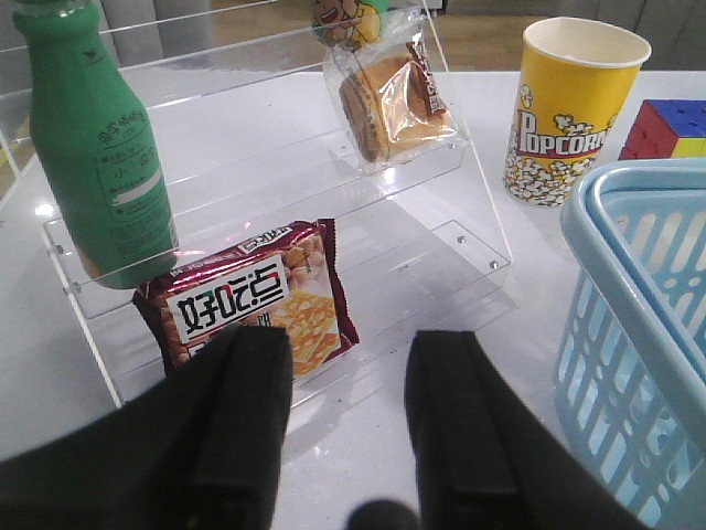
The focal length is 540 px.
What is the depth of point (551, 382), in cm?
44.5
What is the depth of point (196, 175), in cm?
66.1
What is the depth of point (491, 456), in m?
0.077
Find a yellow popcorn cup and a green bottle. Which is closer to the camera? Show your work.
Yellow popcorn cup: at (579, 69), depth ≈ 50.4 cm
Green bottle: at (89, 124), depth ≈ 29.9 cm
Depths: 29.9 < 50.4
Closer to the camera: green bottle
